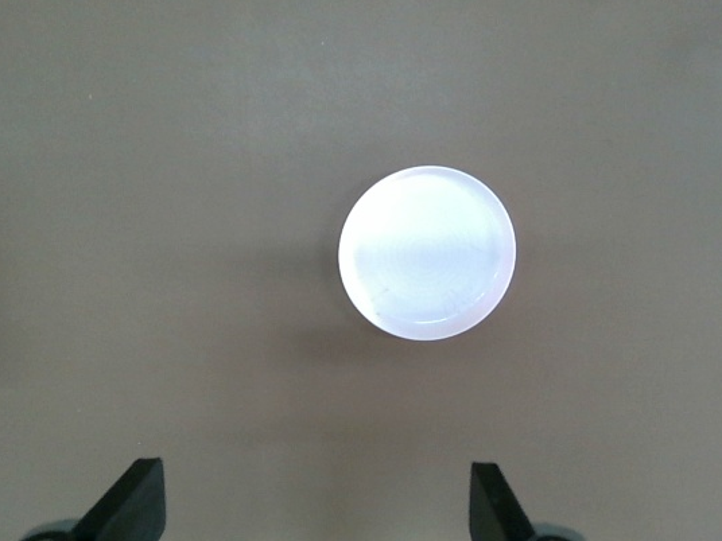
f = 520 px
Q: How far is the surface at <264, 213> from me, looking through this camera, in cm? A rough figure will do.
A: 55 centimetres
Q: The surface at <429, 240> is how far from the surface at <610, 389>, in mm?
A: 278 millimetres
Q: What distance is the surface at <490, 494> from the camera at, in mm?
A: 126 millimetres
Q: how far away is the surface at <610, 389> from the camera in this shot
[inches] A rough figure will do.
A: 24 inches
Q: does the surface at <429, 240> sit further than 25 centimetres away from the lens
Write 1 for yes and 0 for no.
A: 1
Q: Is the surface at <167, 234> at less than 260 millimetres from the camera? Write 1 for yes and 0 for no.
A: 0
